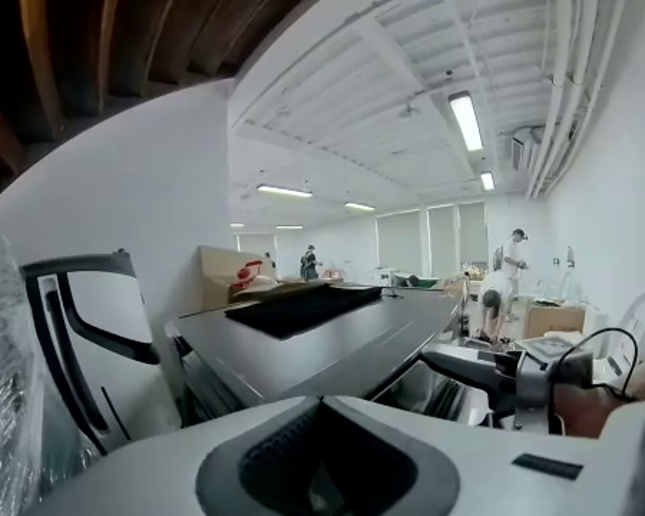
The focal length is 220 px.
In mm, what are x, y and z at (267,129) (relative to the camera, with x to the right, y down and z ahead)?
(-648, -1555, 2447)

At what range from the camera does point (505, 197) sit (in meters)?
4.072

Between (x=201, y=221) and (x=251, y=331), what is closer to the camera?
(x=251, y=331)

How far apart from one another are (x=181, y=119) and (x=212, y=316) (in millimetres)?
1485

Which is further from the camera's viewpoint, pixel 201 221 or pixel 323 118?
pixel 323 118

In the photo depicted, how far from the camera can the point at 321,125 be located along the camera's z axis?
8.243 ft

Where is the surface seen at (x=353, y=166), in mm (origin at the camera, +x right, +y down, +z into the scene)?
(520, -1568, 3647)

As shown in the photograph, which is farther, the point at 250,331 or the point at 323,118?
the point at 323,118

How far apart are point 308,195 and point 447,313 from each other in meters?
4.166

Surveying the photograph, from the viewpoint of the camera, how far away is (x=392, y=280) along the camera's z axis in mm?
4835

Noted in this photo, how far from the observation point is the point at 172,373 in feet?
3.613

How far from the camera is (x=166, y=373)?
3.517 ft

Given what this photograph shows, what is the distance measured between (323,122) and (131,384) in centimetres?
289.4

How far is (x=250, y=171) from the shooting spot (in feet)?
11.281

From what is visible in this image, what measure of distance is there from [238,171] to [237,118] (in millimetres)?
1626

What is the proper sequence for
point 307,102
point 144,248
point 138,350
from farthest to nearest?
point 307,102, point 144,248, point 138,350

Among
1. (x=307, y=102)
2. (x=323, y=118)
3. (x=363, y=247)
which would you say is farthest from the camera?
(x=363, y=247)

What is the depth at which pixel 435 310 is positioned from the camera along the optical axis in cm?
38.4

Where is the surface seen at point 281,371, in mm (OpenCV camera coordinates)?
(-42, 115, 198)

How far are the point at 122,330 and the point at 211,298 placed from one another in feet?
1.542

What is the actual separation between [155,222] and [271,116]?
178.9cm

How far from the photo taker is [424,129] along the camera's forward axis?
256.1 cm

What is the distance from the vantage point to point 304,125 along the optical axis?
2475 millimetres
